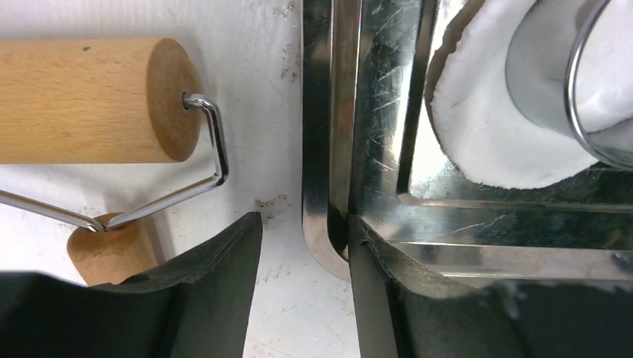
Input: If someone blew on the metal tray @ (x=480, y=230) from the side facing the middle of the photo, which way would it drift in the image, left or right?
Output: Right.
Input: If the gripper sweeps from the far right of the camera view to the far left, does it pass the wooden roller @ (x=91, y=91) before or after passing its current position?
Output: After.
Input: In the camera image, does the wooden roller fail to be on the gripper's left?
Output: No.
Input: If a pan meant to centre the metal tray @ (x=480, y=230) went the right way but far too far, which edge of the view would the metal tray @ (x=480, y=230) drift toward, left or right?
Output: Left.
